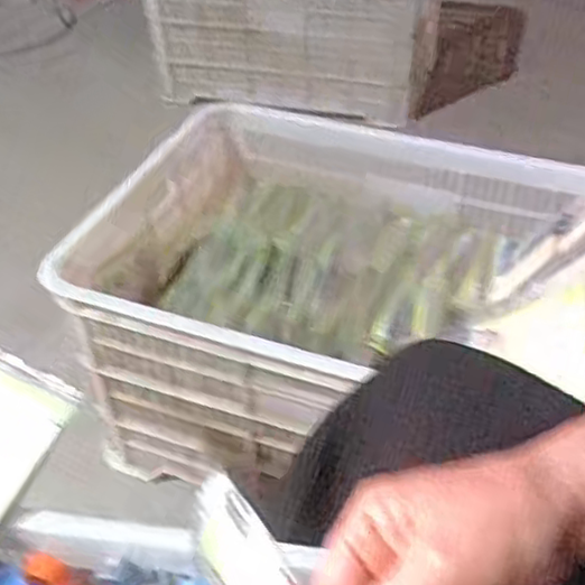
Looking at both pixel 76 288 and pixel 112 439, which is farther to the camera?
pixel 112 439

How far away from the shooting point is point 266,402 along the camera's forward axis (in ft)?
2.517

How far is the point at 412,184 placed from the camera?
97.9cm

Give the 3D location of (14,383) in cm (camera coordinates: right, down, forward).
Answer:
(-21.5, 7.0, 59.4)

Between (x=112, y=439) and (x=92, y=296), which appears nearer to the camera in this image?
(x=92, y=296)

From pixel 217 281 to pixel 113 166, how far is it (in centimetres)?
99.7

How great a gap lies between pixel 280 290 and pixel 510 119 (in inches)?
39.02

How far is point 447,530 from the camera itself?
29.7cm

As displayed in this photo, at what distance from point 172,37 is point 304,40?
283mm

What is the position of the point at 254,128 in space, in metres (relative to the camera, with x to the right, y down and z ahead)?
(-0.051, -0.223, 1.007)

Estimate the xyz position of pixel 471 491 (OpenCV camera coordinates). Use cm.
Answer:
(7.2, 8.0, 30.3)

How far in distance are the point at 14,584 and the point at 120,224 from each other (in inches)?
15.78

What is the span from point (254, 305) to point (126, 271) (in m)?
0.151

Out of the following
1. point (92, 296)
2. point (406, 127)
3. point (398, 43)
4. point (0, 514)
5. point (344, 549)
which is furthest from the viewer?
point (406, 127)

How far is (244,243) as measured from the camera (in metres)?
0.939

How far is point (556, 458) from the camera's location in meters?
0.309

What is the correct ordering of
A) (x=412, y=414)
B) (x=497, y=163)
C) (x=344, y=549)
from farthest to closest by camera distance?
(x=497, y=163) > (x=412, y=414) > (x=344, y=549)

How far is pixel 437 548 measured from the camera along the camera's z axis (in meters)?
0.295

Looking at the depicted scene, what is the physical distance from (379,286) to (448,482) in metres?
0.611

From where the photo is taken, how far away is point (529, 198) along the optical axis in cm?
91.8

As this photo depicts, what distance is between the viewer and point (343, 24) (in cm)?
141.8

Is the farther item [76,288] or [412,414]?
[76,288]

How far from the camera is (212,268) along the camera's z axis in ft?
2.942
